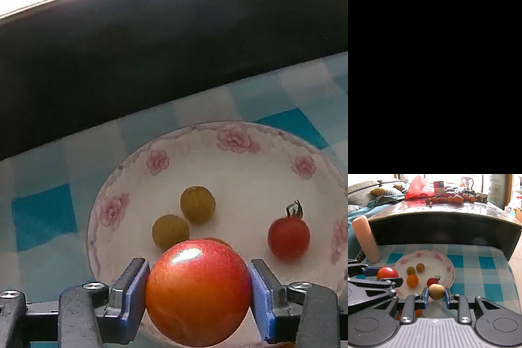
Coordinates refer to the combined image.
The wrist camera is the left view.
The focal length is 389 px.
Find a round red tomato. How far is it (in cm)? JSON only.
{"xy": [199, 293], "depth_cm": 12.5}
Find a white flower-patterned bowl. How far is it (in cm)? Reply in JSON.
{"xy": [120, 187], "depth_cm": 28.6}
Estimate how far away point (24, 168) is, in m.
0.343
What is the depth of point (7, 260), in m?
0.279
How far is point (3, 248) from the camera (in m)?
0.286
